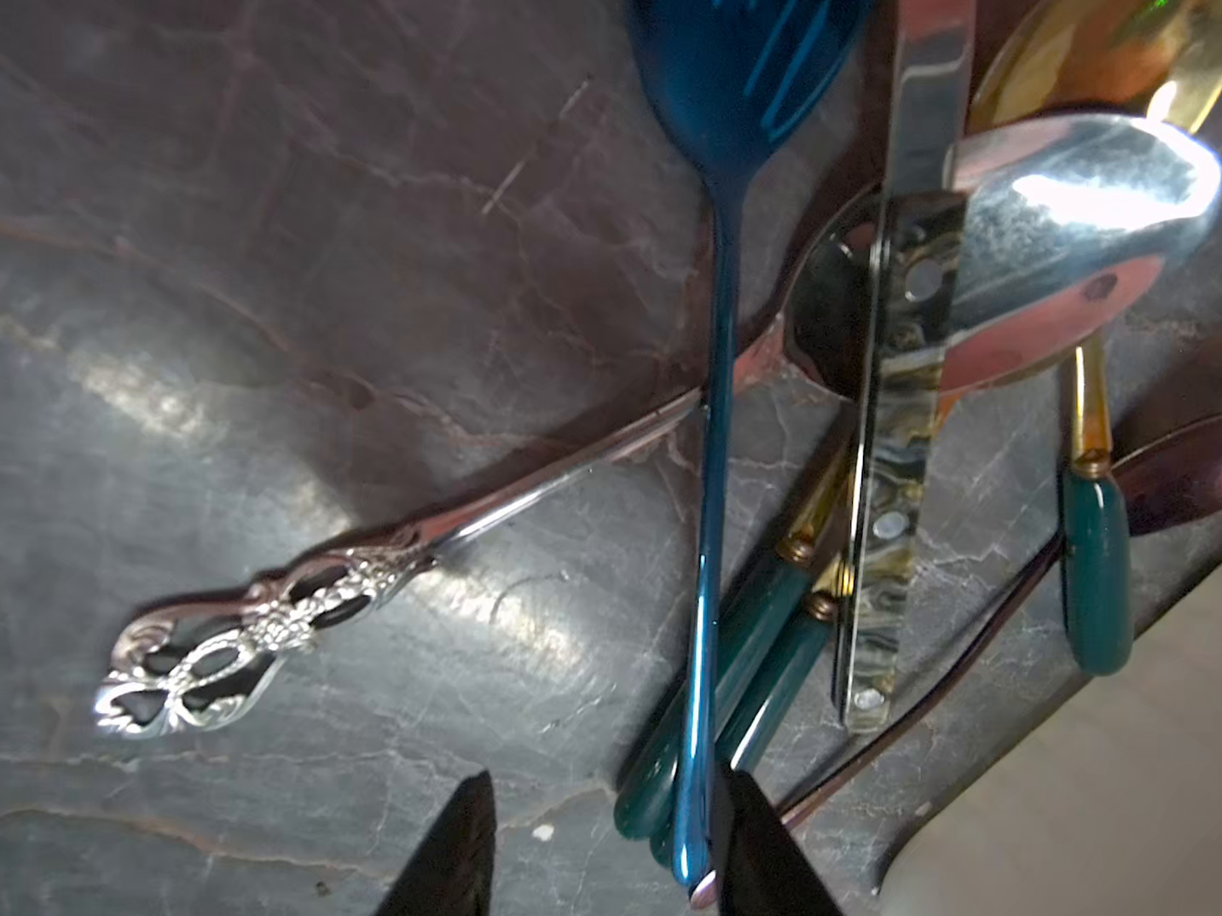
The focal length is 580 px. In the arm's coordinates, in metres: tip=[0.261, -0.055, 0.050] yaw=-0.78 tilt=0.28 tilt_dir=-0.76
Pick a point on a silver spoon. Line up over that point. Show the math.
Silver spoon: pixel (1078, 227)
Going straight down, the gripper lands at: (557, 635)
Offset right in the picture: about 0.085 m
Offset up in the picture: about 0.079 m
Picture right, in the arm's axes = (cos(yaw), sin(yaw)) = (cos(-0.78), sin(-0.78)) = (0.711, -0.703)
Picture up, in the arm's axes = (-sin(yaw), cos(yaw)) = (0.703, 0.711)
Move = offset right * picture right + offset up * picture up = 0.085 * (0.711, -0.703) + 0.079 * (0.703, 0.711) = (0.116, -0.004) m
New position = tip + move = (0.261, -0.055) + (0.116, -0.004) = (0.377, -0.059) m
Length of the move = sqrt(0.116^2 + (-0.004)^2) = 0.116 m
Lined up before the move (within 0.02 m)? 0.116 >= 0.02, so no
